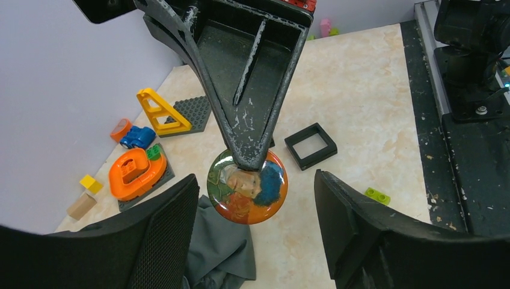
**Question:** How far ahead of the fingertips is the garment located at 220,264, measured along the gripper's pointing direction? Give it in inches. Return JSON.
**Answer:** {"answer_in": 0.7}

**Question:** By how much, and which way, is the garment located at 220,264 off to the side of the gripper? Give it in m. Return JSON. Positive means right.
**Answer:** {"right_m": -0.051}

